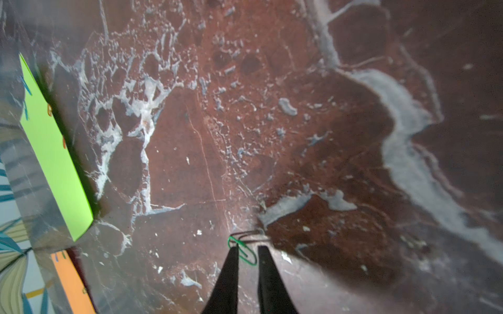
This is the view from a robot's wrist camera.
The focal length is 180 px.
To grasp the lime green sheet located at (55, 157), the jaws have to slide left.
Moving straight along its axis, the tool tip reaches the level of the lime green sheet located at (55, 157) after 15.3 centimetres.
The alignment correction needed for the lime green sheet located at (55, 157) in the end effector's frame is 27.0 centimetres to the left and 2.5 centimetres down.
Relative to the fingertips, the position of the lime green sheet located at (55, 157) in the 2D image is higher.
